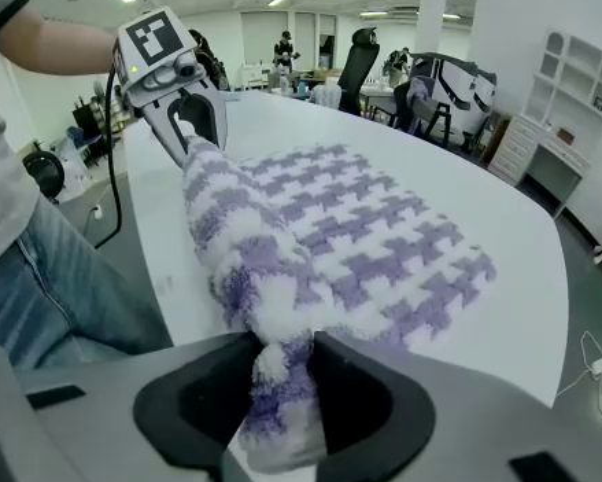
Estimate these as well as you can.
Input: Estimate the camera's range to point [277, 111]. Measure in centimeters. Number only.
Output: 59.2
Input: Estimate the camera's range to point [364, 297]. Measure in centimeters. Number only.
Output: 18.6
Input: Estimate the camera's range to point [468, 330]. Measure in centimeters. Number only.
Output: 16.3
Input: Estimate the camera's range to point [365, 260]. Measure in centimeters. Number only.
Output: 21.4
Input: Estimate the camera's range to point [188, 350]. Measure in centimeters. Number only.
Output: 7.4
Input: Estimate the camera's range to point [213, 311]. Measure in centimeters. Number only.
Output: 17.4
